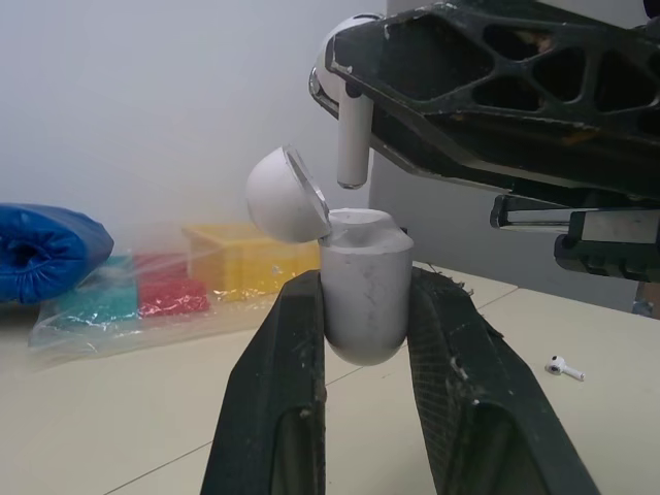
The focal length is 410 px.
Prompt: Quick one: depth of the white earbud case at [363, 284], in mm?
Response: About 80mm

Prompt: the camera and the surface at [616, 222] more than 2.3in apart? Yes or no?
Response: Yes

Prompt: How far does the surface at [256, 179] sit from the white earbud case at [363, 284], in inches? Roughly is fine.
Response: About 1in

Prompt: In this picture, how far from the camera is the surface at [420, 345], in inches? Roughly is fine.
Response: About 3in

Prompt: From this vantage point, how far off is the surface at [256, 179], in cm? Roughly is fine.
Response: About 8cm

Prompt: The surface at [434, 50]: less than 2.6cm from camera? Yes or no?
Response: No

